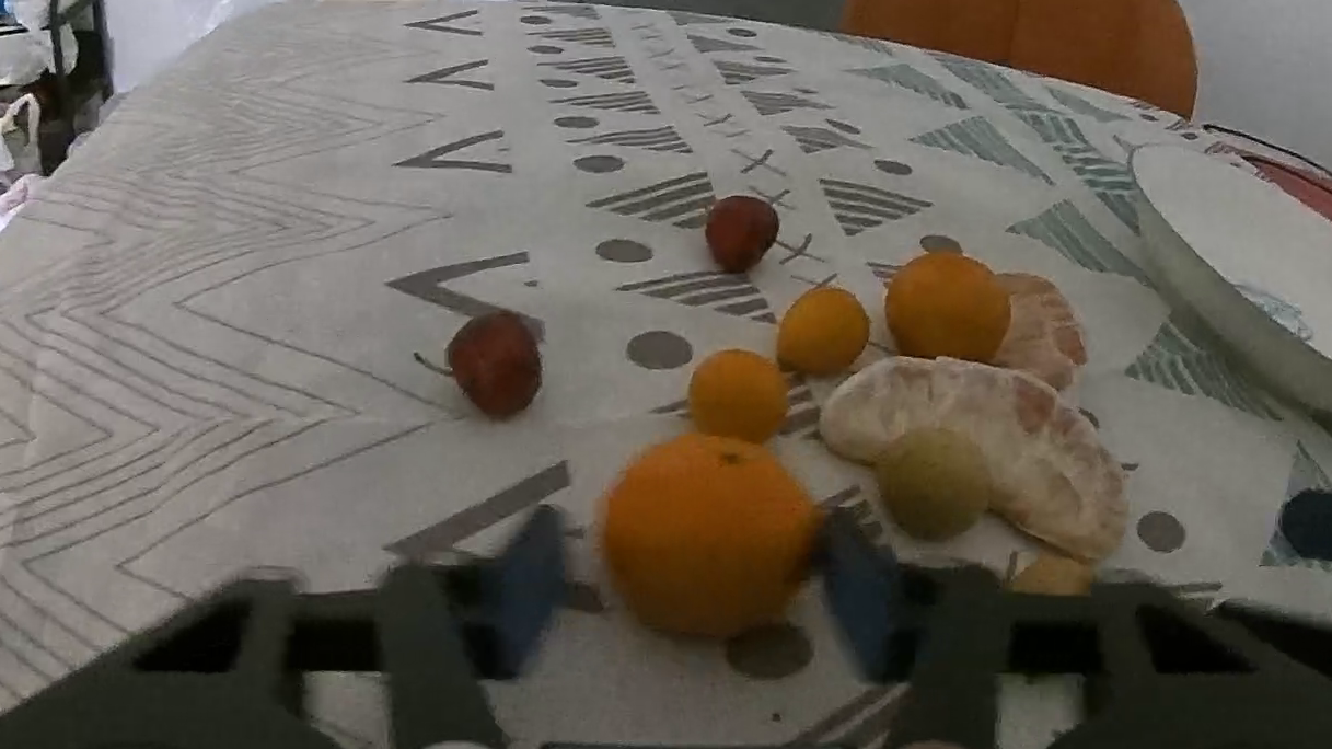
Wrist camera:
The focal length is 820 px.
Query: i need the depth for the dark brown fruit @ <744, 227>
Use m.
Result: approximately 0.259 metres
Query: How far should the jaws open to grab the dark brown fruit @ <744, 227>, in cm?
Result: approximately 2.2 centimetres
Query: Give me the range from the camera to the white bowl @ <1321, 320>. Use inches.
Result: approximately 12.9 inches
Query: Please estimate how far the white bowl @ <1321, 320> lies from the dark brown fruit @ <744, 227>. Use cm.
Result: approximately 31.4 centimetres
